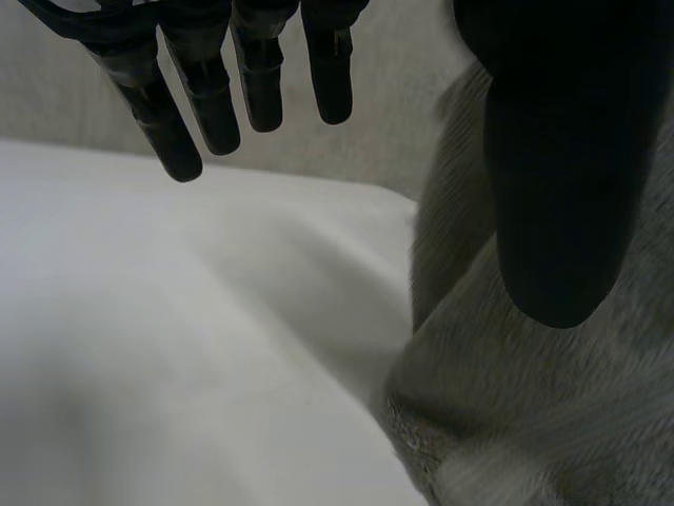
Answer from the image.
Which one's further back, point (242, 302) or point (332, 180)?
That's point (332, 180).
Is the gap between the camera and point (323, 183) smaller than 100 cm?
yes
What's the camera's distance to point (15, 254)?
29.8 cm, roughly.
